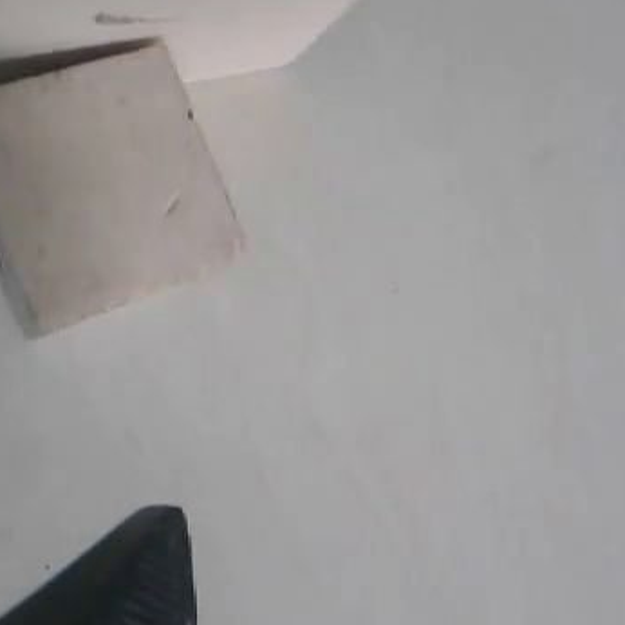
[request] the 3d offset from hand to the small pale wood cube near (85, 168) in hand frame
Give it in mm. Number only. Positive means right and up and forward.
[reply] [-59, +44, +52]
